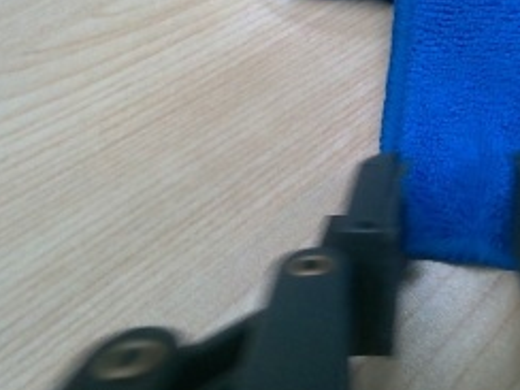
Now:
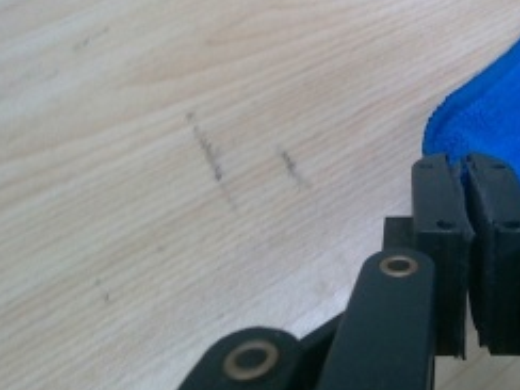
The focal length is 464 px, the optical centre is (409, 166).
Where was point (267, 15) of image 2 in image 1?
out of view
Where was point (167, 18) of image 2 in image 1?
out of view
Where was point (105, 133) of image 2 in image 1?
out of view
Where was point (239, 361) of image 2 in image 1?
on the gripper
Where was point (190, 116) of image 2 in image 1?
out of view
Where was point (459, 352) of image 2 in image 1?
on the gripper
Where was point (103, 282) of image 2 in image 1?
out of view
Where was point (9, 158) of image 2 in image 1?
out of view
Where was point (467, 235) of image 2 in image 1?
on the gripper
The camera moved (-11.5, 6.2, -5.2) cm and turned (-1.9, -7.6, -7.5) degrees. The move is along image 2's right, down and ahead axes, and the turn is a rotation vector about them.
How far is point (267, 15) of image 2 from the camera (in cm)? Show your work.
Same point in image 1: out of view, so can't triangulate
Depth by eye ≈ 17.5 cm
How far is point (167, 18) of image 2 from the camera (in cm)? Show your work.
Same point in image 1: out of view, so can't triangulate
Depth by eye ≈ 17.7 cm
